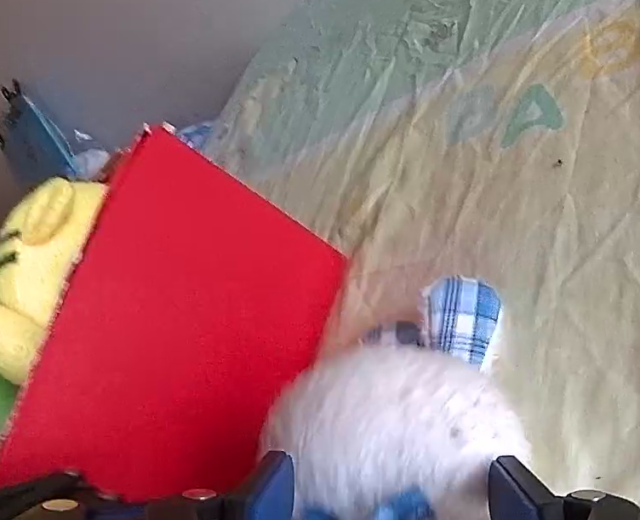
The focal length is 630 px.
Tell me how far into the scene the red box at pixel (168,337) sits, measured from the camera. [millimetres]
264 mm
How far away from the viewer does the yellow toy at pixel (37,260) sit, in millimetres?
259 mm
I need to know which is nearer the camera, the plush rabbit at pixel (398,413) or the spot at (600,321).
the plush rabbit at pixel (398,413)
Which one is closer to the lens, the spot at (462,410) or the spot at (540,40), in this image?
the spot at (462,410)
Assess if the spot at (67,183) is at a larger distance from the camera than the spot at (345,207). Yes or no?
no
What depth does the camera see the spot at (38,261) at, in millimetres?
259 mm
